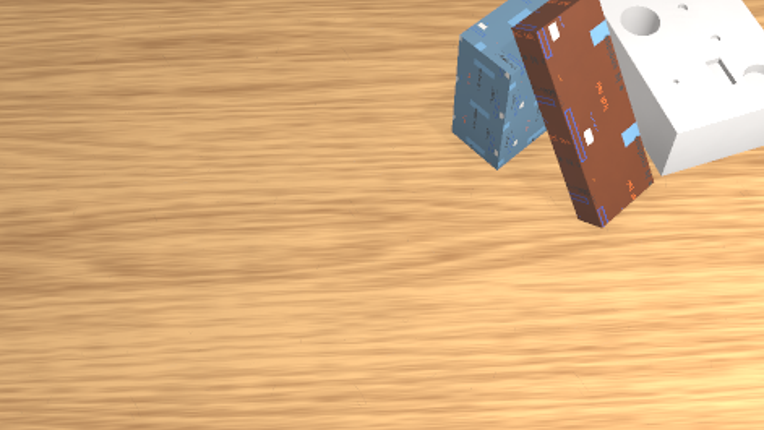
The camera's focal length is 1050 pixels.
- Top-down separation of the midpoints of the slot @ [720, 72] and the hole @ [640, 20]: 10.0 centimetres
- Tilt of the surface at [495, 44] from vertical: 90°
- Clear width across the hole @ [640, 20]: 4.2 centimetres
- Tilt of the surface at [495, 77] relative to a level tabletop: 90°
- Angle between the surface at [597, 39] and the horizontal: 58°
